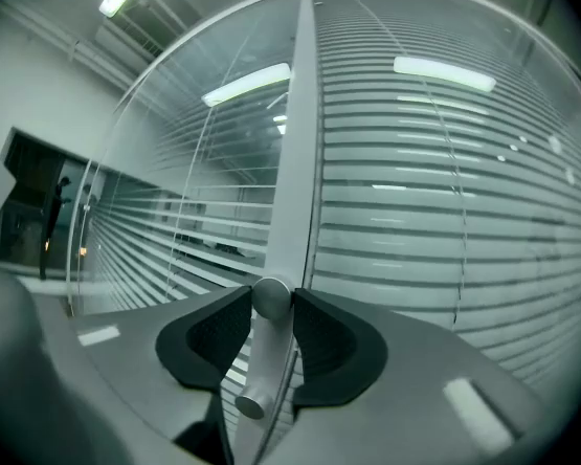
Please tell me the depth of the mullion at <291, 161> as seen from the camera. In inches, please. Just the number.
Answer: 5.2
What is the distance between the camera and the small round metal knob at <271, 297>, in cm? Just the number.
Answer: 12.3
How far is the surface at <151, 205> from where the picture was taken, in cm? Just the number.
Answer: 24.6
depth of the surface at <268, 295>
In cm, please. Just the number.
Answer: 12.3
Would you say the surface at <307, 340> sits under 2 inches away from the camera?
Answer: no
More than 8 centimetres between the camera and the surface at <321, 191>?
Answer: yes
